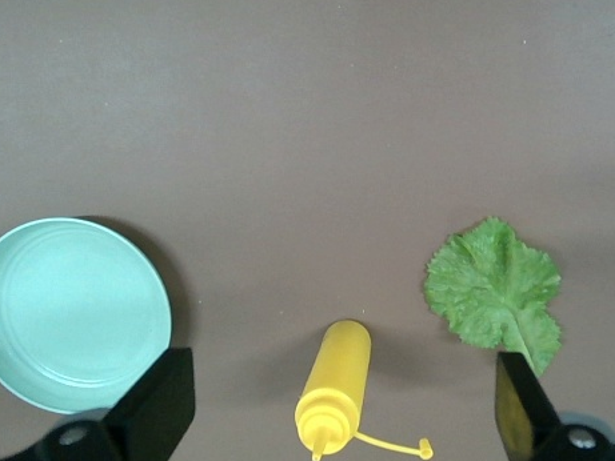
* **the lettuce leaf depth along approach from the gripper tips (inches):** 12
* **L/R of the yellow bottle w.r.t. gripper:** left
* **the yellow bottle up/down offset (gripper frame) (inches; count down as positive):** +5
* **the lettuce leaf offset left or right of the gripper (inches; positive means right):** +5
